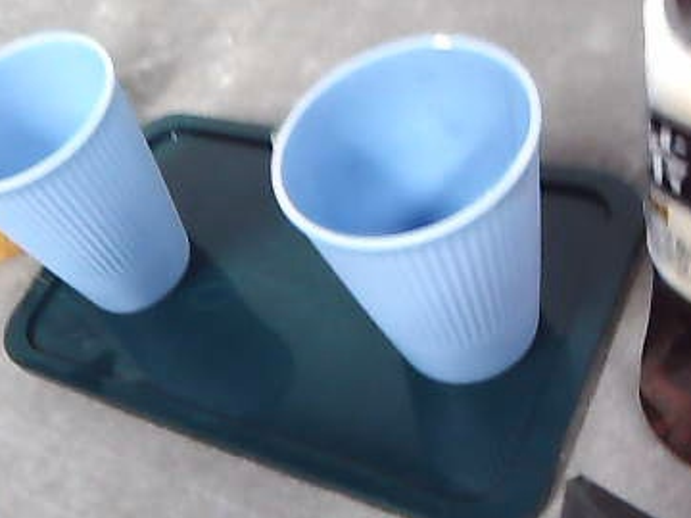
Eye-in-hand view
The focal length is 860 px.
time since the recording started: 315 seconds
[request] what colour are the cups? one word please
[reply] blue
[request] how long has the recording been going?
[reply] 315 seconds
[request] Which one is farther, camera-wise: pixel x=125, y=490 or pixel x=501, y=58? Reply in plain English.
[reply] Between pixel x=125, y=490 and pixel x=501, y=58, the more distant from the lens is pixel x=125, y=490.
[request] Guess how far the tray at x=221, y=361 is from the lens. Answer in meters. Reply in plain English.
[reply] By my estimate, the tray at x=221, y=361 is 0.375 m from the camera.
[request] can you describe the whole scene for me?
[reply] two light blue ribbed cups stand on a dark green tray, which sits on a grey surface. part of a bottle with dark contents and a black and white label shows at the right edge. the picture is a bit blurry.
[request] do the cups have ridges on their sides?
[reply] yes, they do
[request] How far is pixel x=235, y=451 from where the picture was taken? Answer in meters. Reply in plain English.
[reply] Measured from the camera, pixel x=235, y=451 is 0.346 m away.
